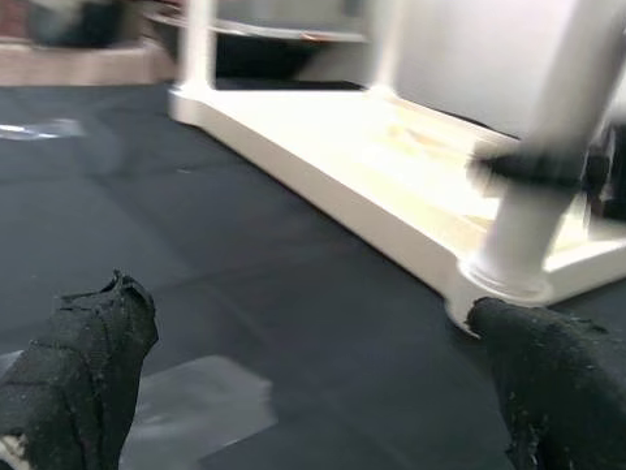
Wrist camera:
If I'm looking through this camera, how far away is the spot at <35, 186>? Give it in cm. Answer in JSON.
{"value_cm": 38.8}
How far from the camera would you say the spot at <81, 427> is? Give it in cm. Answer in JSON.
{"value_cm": 6.8}
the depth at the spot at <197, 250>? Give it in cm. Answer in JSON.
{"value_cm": 34.1}
